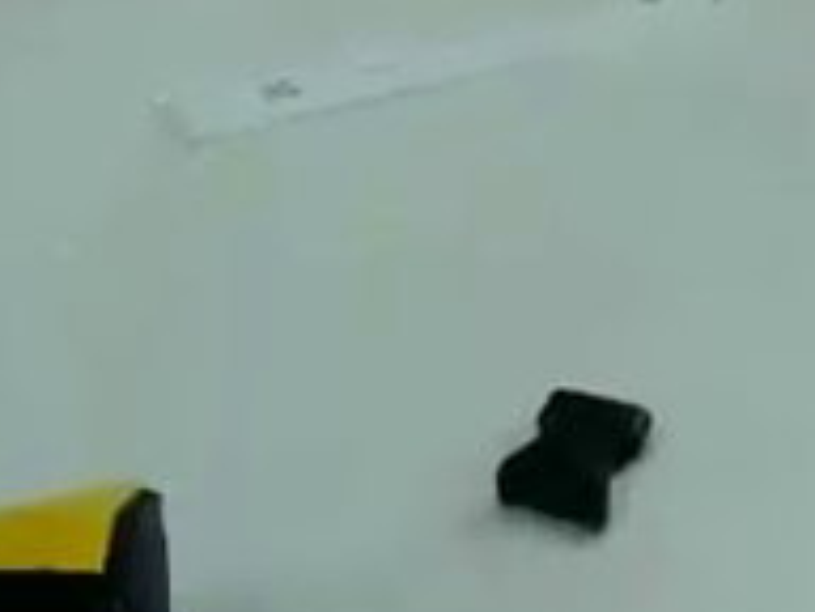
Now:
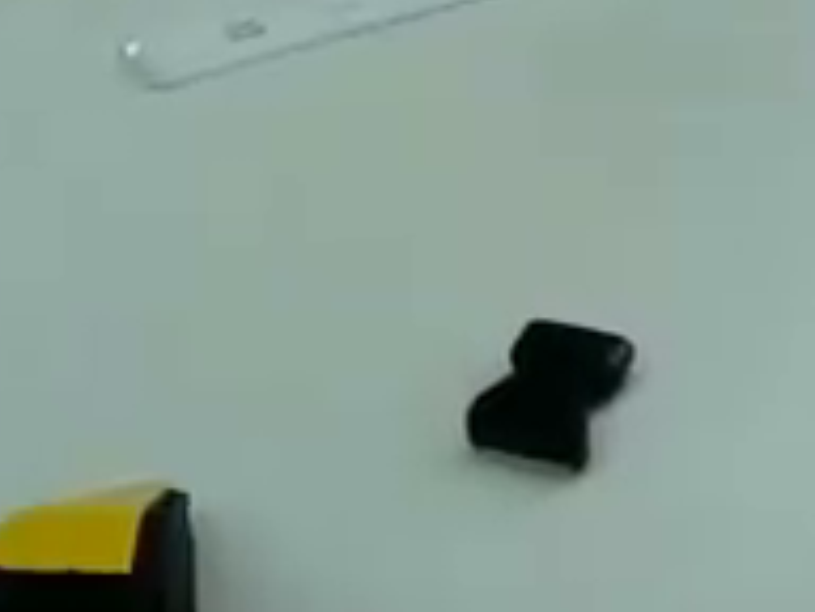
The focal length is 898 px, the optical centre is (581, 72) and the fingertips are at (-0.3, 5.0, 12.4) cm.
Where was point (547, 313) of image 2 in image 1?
[571, 384]
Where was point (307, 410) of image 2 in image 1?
[337, 463]
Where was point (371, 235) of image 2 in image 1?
[398, 301]
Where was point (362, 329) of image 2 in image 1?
[391, 390]
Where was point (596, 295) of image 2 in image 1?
[615, 365]
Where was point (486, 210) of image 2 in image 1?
[510, 281]
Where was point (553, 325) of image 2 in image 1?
[577, 394]
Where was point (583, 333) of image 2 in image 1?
[606, 403]
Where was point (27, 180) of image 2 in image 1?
[55, 225]
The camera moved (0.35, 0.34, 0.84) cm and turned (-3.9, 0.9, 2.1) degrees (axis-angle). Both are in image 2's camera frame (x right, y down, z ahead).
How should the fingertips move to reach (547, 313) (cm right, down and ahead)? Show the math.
Match in image 1: (571, 384)
Lens distortion: small
With the camera's turn undone = (571, 384) rotated by (3.9, -0.9, -2.1) degrees = (567, 317)
Parallax in x = 567 - 547 = 20 px
Pixels from centre = 567 - 581 = -14 px
Depth = (focal length × move right - pixels from centre × move ahead) / parallax = (898 × 0.35 - (-14) × 0.84) / 20 = (314.3 - (-11.76)) / 20 = 326.06 / 20 = 16.3 cm
Right of the camera = (x - centre x) × depth / focal length = (547 - 581) × 16.3 / 898 = -0.6 cm
Down from the camera = (y - centre y) × depth / focal length = (313 - 72) × 16.3 / 898 = 4.4 cm
Offset = (right, down, depth) - fingertips = (-0.6, 4.4, 16.3) - (-0.3, 5.0, 12.4) = (-0.3, -0.6, 3.9) cm
If I closed now, would that point be between the fingertips? no
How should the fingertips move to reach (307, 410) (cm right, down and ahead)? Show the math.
Match in image 1: (337, 463)
Lens distortion: large, but it has little effect on this depth
With the camera's turn undone = (337, 463) rotated by (3.9, -0.9, -2.1) degrees = (342, 402)
Parallax in x = 342 - 307 = 35 px
Pixels from centre = 342 - 581 = -239 px
Depth = (focal length × move right - pixels from centre × move ahead) / parallax = (898 × 0.35 - (-239) × 0.84) / 35 = (314.3 - (-200.76)) / 35 = 515.06 / 35 = 14.7 cm
Right of the camera ≈ -4.9 cm
Down from the camera ≈ 6.0 cm
Offset = (right, down, depth) - fingertips = (-4.9, 6.0, 14.7) - (-0.3, 5.0, 12.4) = (-4.6, 1.0, 2.3) cm
If I closed now, would that point be between the fingertips? no
